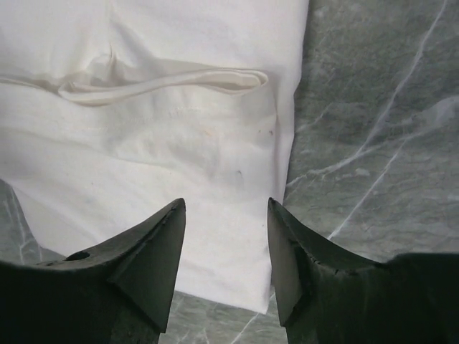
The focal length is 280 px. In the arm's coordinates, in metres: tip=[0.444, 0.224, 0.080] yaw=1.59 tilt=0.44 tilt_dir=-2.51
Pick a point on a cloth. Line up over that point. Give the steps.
Cloth: at (139, 104)
Going straight down, the gripper lands at: (245, 166)
Error right in the image ≈ -0.068 m
Error up in the image ≈ 0.039 m
Image right, in the arm's axes = (cos(yaw), sin(yaw)) = (cos(1.59), sin(1.59)) = (-0.019, 1.000)
Image up, in the arm's axes = (-sin(yaw), cos(yaw)) = (-1.000, -0.019)
Move = error right × image right + error up × image up = -0.068 × (-0.019, 1.000) + 0.039 × (-1.000, -0.019) = (-0.038, -0.069) m
New position = tip + move = (0.444, 0.224) + (-0.038, -0.069) = (0.406, 0.155) m
Length of the move = √((-0.038)² + (-0.069)²) = 0.079 m
Lined up before moving (within 0.02 m)? 0.079 ≥ 0.02, so no
